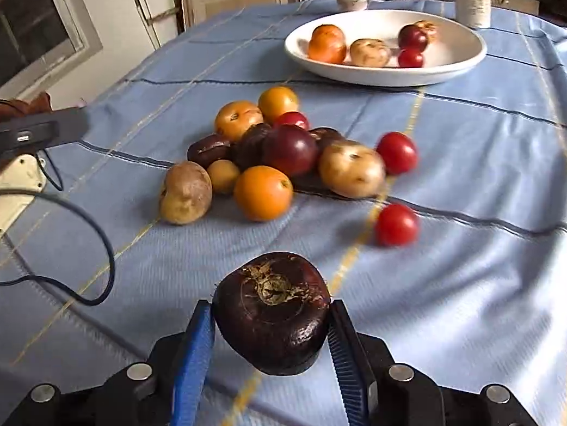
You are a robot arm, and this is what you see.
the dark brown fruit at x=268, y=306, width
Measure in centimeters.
4.1 cm
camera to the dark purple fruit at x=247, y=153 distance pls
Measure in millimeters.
246 mm
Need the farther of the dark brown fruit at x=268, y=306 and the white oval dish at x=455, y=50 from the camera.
the white oval dish
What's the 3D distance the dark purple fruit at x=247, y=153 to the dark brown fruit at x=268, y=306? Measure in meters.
0.155 m
